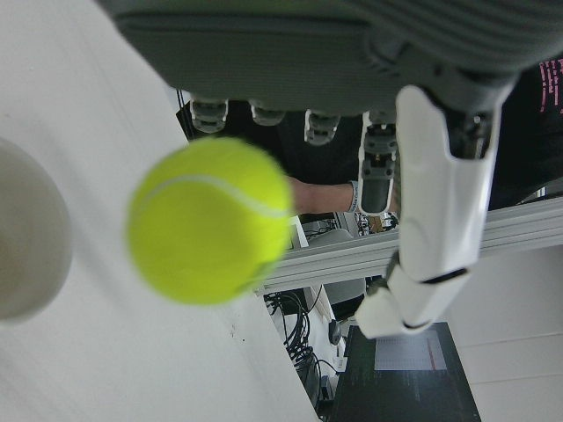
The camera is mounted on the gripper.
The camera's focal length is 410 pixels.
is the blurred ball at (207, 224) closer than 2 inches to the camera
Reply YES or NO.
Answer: NO
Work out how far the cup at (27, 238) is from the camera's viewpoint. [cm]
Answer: Approximately 24.9 centimeters
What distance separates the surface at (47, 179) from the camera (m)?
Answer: Approximately 0.255 meters
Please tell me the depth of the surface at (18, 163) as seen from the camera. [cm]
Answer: Approximately 24.1 centimeters
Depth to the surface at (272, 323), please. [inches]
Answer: Approximately 30.2 inches
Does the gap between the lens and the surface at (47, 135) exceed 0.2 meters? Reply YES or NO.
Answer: YES
